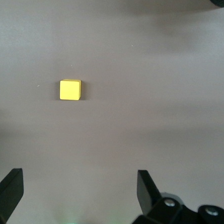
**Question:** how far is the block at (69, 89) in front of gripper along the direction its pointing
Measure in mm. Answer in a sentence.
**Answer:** Only counting the approach direction, the block at (69, 89) is forward of the fingertip plane by 357 mm.

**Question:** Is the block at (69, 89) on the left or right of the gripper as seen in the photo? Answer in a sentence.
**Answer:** To reach the block at (69, 89), the hand has to go left.

